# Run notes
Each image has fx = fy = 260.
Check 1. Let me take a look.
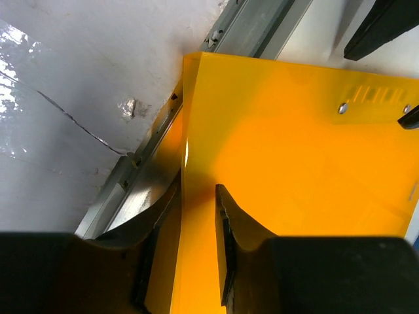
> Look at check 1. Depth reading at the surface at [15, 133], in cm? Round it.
10 cm
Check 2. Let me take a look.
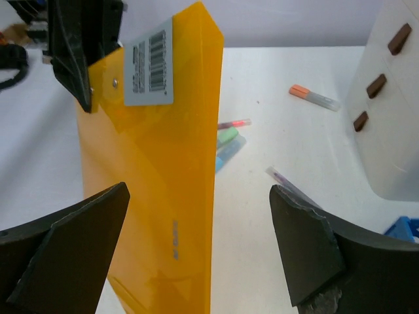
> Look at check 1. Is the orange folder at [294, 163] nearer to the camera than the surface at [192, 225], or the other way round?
the surface at [192, 225]
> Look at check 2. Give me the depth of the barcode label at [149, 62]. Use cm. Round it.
15 cm
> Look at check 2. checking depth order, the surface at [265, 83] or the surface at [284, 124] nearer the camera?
the surface at [284, 124]
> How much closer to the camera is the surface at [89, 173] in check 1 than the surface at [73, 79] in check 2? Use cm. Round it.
17 cm
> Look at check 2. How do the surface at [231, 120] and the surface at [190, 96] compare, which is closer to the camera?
the surface at [190, 96]
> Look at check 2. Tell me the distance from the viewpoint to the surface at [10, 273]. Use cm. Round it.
6 cm
